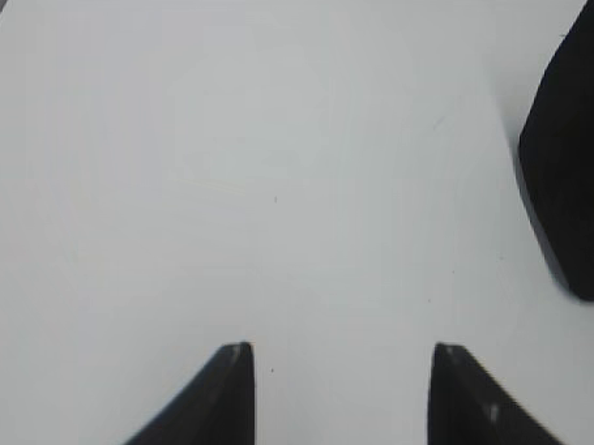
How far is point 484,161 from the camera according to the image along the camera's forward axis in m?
0.46

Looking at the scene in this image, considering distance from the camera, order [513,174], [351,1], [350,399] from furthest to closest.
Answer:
[351,1] → [513,174] → [350,399]

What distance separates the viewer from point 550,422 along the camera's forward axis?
0.32 metres

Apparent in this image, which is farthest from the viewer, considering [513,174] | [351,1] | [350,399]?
[351,1]

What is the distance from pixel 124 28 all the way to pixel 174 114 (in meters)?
0.14

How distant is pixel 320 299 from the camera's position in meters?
0.37

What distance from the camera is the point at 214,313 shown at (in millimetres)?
368

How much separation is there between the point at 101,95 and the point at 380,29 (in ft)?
0.83

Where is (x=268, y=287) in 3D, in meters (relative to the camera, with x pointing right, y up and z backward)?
(-0.017, -0.039, -0.380)

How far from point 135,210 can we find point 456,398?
355 millimetres

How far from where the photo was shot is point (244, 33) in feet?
1.89

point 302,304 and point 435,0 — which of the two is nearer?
point 302,304

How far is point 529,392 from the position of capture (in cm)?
33.1

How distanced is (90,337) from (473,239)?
236mm

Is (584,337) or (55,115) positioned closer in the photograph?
(584,337)

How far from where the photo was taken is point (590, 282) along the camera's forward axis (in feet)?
1.21

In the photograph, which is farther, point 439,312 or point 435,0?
point 435,0

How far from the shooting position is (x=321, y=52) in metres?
0.56

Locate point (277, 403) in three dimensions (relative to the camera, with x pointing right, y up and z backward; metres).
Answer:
(-0.010, -0.093, -0.329)

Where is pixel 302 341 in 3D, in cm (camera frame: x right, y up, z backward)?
(0.3, -6.6, -35.4)

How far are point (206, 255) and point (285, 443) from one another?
0.13m

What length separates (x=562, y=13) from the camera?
601 millimetres

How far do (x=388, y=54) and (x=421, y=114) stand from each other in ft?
0.28
